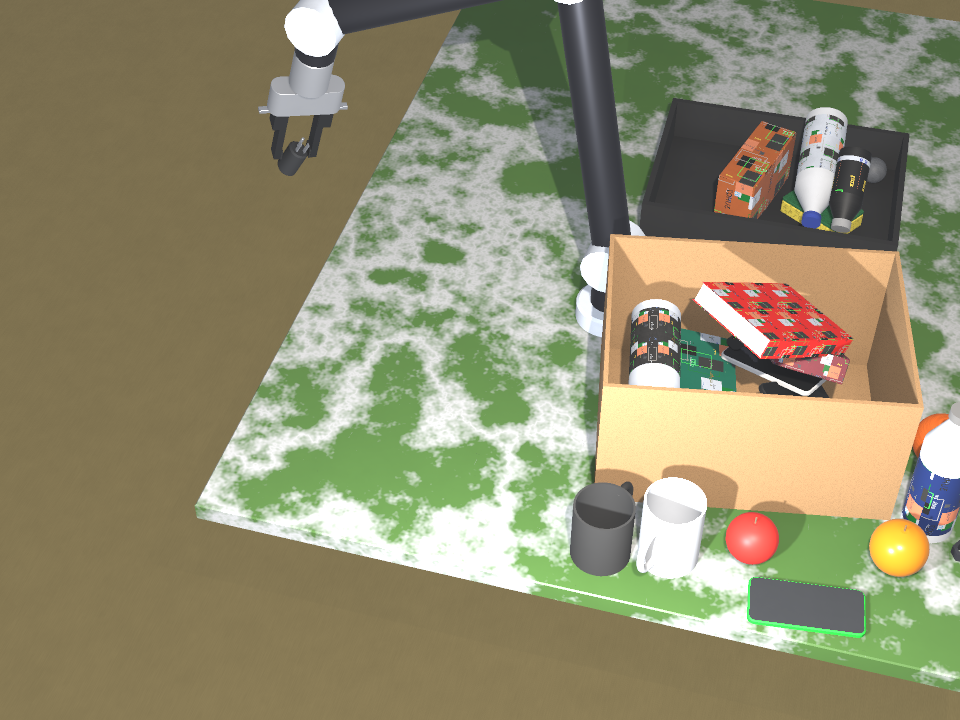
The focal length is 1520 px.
The bottle located at (655, 344) is less than 3ft from camera, true?
A) Yes B) No
B
What is the direct line distance between the phone located at (806, 607) and the box located at (756, 172)?
A) 5.0ft B) 1.3ft C) 9.8ft D) 2.6ft
D
Estimate the distance that separates the bottle located at (655, 344) and the spot at (789, 190).
A) 0.3ft B) 2.0ft C) 0.5ft D) 1.0ft
B
Need to know if the book located at (772, 320) is further from the camera than the spot at (773, 127).
A) Yes B) No
B
Would you say the box located at (756, 172) or the phone located at (806, 607) is farther from the camera?
A) the box B) the phone
A
Judging from the image, how far is the spot at (605, 618) from the book located at (772, 320)?
A) 5.8ft B) 2.9ft
B
Does the camera see the spot at (814, 55) from a shorter distance than the spot at (773, 155)?
A) No B) Yes
A
